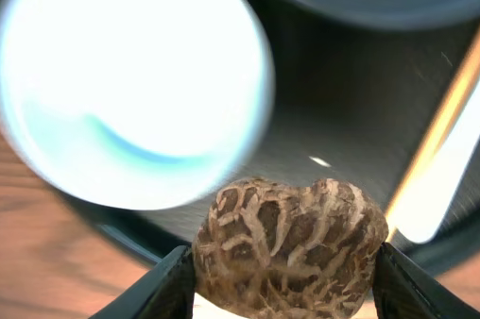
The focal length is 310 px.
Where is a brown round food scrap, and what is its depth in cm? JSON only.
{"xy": [292, 238], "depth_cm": 7.8}
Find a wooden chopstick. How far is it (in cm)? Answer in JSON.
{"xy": [453, 106], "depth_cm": 18.4}
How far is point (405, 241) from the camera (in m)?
0.190
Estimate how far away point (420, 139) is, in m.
0.189
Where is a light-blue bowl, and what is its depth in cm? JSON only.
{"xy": [122, 87], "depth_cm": 18.1}
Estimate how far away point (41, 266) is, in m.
0.192
